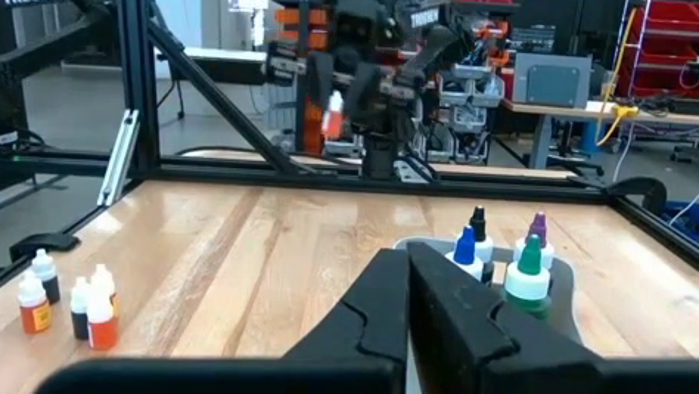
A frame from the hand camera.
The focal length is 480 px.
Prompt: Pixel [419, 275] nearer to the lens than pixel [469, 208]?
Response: yep

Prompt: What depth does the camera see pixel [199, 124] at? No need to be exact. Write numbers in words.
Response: three thousand four hundred ninety-five millimetres

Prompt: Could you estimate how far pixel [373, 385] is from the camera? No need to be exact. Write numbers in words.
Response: thirty-six millimetres

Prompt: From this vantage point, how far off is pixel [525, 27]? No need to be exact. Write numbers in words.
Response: three thousand five hundred sixty-three millimetres

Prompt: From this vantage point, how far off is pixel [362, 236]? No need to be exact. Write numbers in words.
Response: five hundred eighty-six millimetres

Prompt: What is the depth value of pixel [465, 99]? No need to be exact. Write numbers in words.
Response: two thousand one hundred sixty-seven millimetres

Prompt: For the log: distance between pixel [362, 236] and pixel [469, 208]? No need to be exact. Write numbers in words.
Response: one hundred ninety-three millimetres

